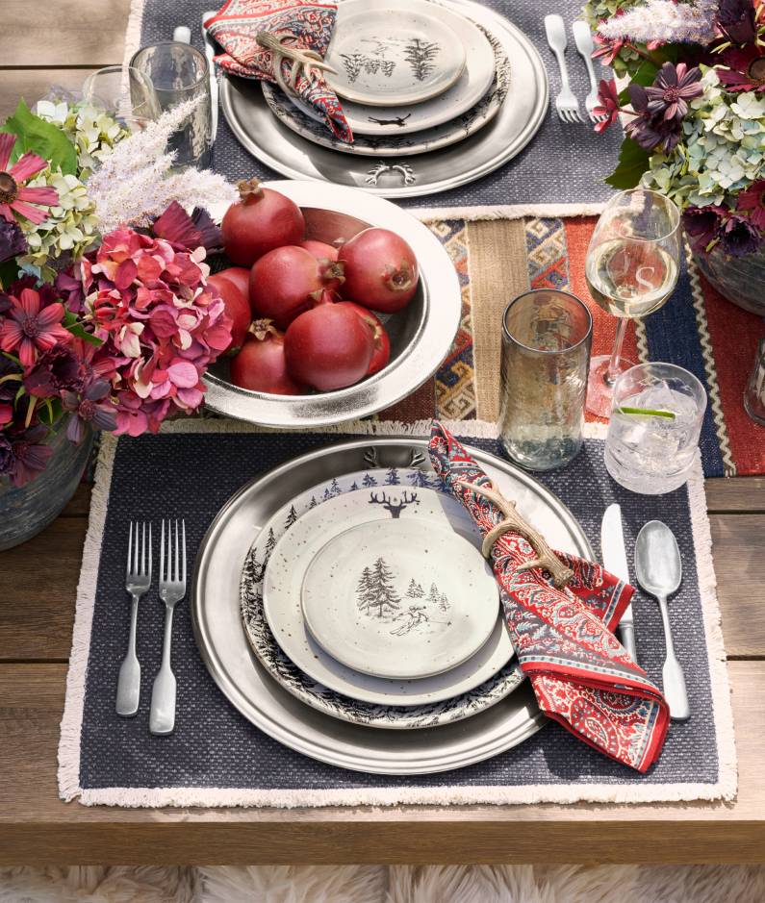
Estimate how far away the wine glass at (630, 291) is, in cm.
102.5
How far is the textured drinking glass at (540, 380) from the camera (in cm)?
100.6
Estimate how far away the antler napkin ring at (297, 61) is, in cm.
128.7
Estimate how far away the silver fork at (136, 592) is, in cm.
95.9
